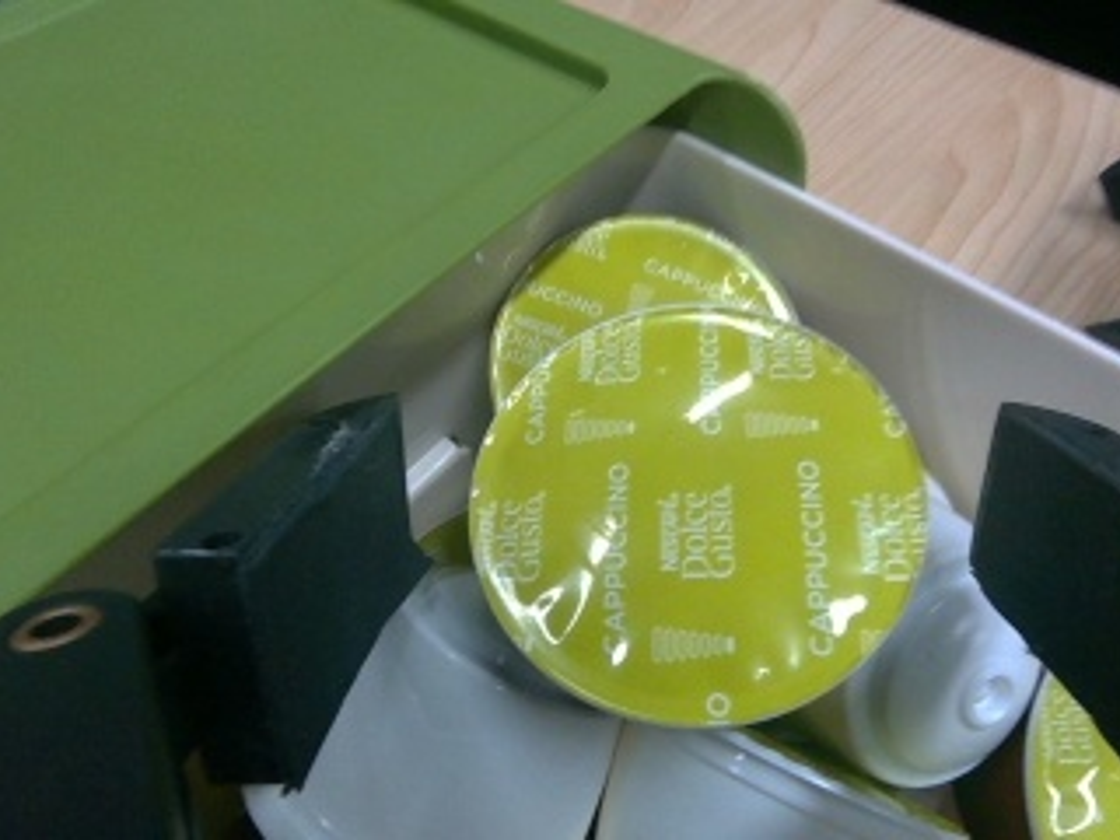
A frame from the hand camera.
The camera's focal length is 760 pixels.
Prompt: For this photo, is the matte green lid @ 194,180 or the yellow-green foil lid @ 698,512 closer to the camera?
Response: The yellow-green foil lid

Prompt: gripper aperture needed for the yellow-green foil lid @ 698,512? In inches, please. Round it.
Response: 2 inches

Prompt: Taking depth into account, what's the distance between the yellow-green foil lid @ 698,512 and the matte green lid @ 194,180? In inches, please. Round it.
Response: 3 inches

